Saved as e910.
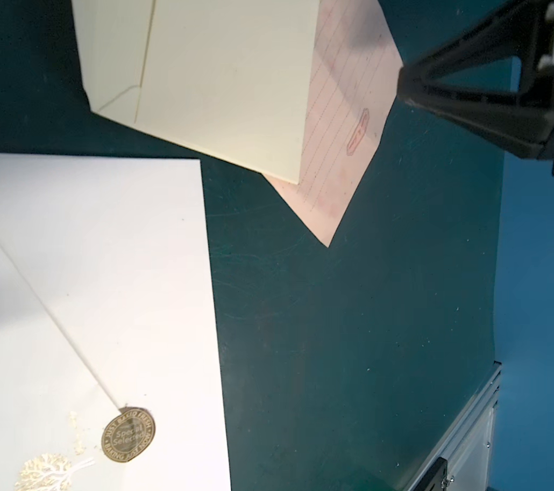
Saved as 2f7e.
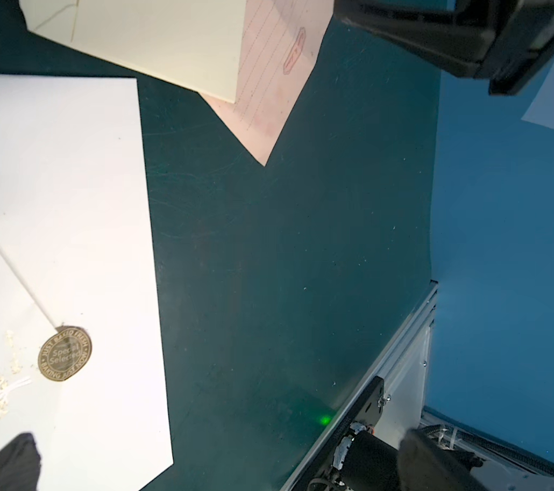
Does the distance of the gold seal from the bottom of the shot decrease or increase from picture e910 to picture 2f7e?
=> increase
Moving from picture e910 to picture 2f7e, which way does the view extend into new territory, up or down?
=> down
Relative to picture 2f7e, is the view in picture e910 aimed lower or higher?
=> higher
